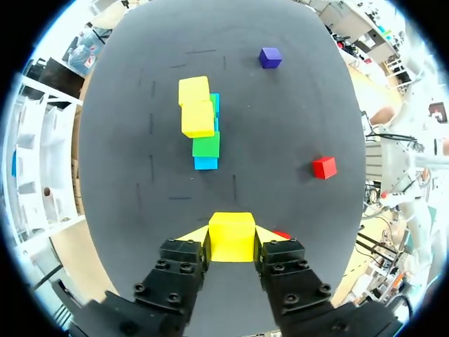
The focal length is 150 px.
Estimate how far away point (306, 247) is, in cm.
24.6
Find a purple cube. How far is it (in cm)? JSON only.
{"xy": [270, 57], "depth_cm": 19.0}
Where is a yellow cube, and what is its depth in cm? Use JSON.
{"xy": [197, 114], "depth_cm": 13.0}
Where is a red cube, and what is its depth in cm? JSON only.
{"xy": [325, 168], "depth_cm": 20.8}
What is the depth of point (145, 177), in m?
0.214
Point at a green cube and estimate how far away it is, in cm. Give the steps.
Position in the image: (206, 147)
Opposite edges: (193, 144), (219, 144)
Span in the image = 219 - 193 = 26 px
Physical span ~ 3.0 cm
Distance = focal length * physical span / span in the image = 150 * 3.0 / 26 = 17.3 cm
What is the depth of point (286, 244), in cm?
7.6
